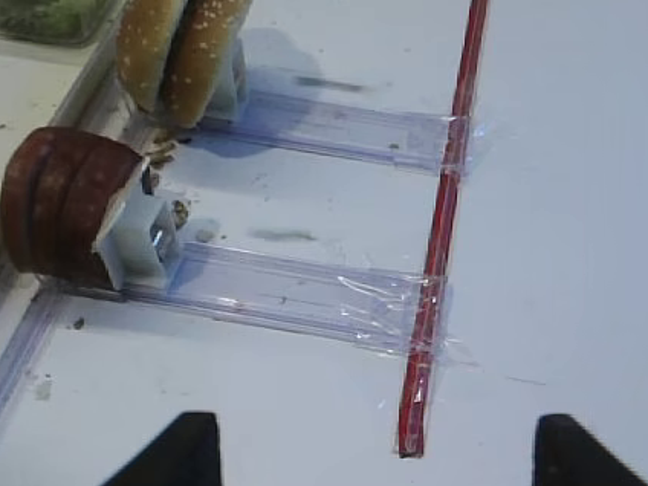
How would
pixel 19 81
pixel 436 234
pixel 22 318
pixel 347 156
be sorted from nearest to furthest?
pixel 22 318 → pixel 436 234 → pixel 347 156 → pixel 19 81

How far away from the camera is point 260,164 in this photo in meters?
0.391

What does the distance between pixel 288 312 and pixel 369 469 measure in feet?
0.265

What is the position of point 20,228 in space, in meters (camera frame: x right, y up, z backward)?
(-0.118, 0.005, -0.302)

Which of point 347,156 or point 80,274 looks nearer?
point 80,274

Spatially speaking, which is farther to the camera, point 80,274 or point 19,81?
point 19,81

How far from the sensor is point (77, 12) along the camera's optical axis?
435mm

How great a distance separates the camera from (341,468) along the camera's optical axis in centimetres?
29.2

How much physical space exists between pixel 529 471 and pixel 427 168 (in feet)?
0.541

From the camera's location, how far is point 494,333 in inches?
12.87

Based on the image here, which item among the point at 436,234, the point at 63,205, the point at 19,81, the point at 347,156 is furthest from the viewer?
the point at 19,81

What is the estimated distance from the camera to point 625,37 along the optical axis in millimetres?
453

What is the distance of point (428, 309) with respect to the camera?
335 millimetres

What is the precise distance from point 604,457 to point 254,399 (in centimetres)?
22.6

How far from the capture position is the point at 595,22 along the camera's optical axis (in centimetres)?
46.2

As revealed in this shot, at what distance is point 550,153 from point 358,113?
107mm

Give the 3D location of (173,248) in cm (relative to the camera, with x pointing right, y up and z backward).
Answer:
(-6.7, -0.2, -33.8)

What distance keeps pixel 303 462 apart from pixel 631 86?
0.289 meters

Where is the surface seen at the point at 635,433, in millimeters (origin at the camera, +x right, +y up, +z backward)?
(128, -78, -297)

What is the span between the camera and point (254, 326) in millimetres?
332

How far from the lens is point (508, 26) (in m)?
0.459

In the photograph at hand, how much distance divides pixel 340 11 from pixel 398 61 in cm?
5.8
